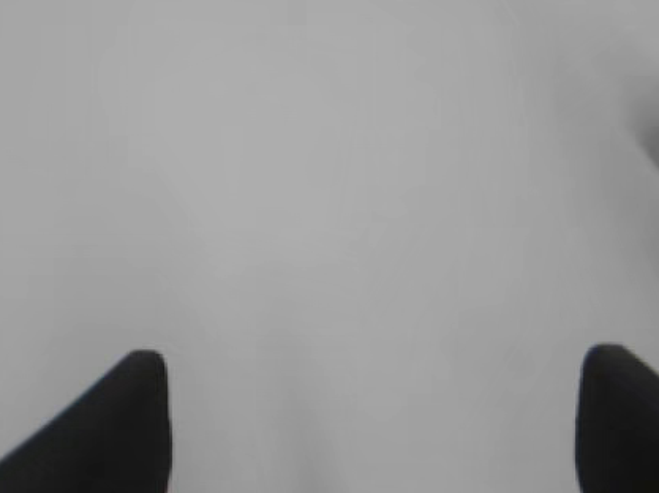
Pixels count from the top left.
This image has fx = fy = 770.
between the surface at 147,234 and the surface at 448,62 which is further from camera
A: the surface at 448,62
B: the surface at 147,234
A
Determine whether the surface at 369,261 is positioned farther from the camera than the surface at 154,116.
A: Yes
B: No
B
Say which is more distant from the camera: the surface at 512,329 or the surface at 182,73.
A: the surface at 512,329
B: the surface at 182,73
B
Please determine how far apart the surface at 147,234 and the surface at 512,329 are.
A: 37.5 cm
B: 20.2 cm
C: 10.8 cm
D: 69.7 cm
B
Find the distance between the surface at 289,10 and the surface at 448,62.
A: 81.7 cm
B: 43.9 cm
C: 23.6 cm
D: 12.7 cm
D
